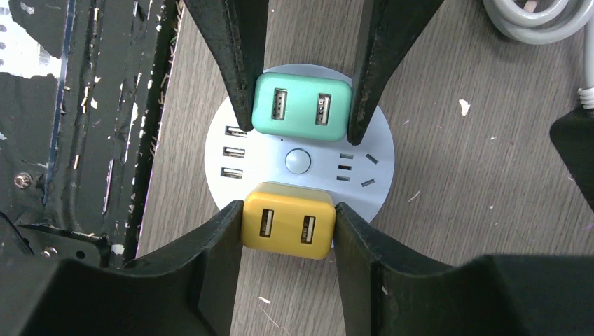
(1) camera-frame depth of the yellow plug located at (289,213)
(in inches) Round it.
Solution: 5in
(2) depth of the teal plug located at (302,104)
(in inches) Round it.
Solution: 5in
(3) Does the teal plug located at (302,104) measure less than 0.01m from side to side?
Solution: nope
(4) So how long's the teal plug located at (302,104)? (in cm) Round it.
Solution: 4cm
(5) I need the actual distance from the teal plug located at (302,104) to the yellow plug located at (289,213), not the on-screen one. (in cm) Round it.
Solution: 4cm
